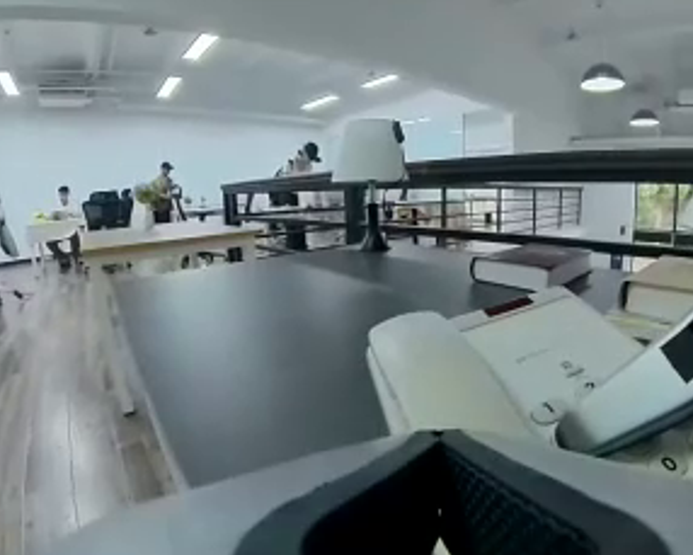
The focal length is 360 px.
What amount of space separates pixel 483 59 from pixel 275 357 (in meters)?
4.960

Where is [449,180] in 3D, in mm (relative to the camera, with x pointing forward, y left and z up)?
(1084, -315, 305)

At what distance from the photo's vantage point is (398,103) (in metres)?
5.605

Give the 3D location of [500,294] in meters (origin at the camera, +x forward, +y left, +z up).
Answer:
(0.555, -0.246, -0.030)

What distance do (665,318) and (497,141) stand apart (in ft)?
17.493

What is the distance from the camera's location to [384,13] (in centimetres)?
309.3

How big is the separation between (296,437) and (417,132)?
5849mm

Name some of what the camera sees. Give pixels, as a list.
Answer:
- telephone (500, 352)

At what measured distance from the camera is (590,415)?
0.145 meters

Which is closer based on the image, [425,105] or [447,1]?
[447,1]

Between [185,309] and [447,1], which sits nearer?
[185,309]

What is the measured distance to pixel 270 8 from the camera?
2517 millimetres

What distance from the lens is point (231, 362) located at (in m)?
0.400

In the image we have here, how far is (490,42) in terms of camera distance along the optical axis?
4.010 m

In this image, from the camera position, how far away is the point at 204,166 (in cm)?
631.6

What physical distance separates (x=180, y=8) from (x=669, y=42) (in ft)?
20.485

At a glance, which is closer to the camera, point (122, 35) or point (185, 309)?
point (185, 309)

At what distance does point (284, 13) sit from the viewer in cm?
259.8
